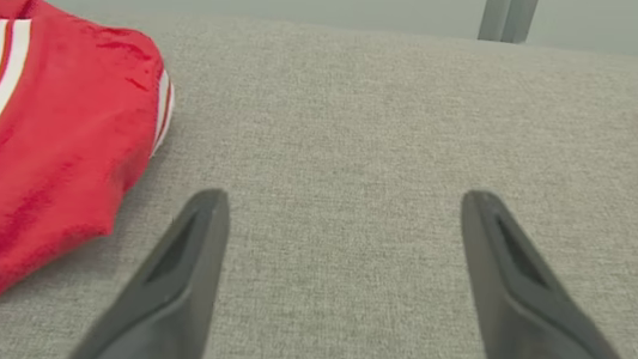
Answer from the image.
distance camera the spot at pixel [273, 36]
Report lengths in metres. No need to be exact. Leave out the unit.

0.41

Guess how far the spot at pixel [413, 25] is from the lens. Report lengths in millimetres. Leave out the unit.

753

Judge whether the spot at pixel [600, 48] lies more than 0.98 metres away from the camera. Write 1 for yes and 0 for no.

0

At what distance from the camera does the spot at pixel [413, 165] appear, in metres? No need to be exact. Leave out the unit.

0.28

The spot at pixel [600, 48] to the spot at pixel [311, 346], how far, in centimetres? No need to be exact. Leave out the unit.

71

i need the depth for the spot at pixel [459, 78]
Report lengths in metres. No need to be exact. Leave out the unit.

0.37

